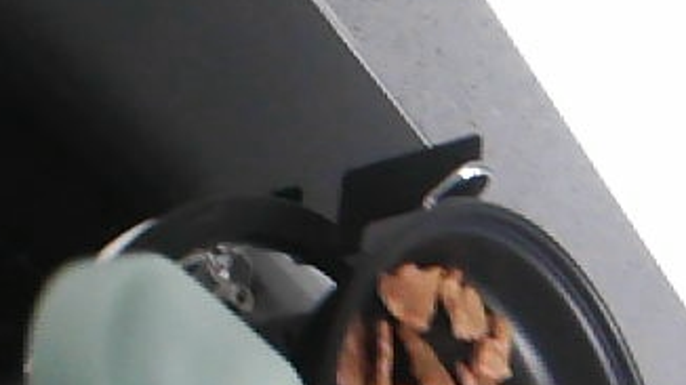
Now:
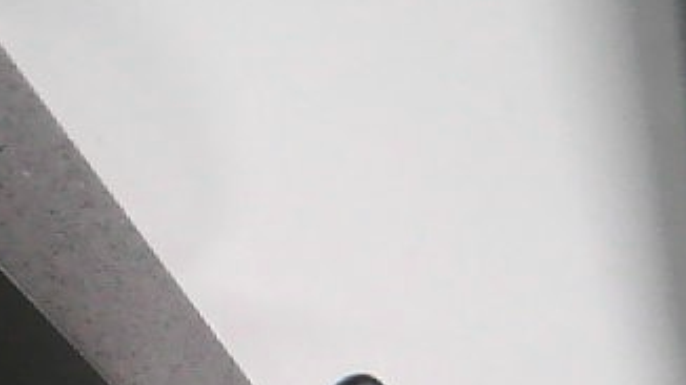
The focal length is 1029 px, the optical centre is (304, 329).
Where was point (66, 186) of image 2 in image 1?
[530, 123]
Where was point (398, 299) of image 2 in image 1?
out of view
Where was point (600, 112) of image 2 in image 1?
out of view
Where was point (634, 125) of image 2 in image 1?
out of view
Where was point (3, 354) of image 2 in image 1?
hidden
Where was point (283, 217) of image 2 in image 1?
out of view
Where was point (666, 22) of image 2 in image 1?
out of view
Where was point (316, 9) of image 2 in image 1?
out of view
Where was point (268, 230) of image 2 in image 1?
out of view
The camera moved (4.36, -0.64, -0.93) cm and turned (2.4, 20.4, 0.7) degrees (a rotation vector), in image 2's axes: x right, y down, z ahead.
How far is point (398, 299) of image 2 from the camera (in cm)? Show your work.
Same point in image 1: out of view, so can't triangulate
Depth by eye ~ 58.6 cm
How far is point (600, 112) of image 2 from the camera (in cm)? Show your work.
Same point in image 1: out of view, so can't triangulate
Depth by eye ~ 46.1 cm
